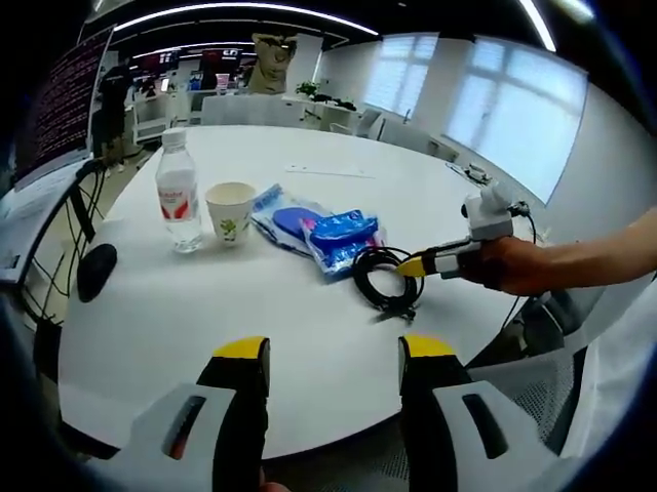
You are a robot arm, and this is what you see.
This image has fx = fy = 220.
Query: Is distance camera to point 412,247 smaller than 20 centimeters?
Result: no
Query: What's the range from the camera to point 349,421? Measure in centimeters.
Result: I'd say 16.2 centimeters.
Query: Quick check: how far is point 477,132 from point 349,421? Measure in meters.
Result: It comes to 2.969 meters.
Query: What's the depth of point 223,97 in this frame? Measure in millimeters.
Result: Around 821 millimeters.
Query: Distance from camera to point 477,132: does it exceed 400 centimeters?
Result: no
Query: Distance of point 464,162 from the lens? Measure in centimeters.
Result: Its depth is about 223.8 centimeters.
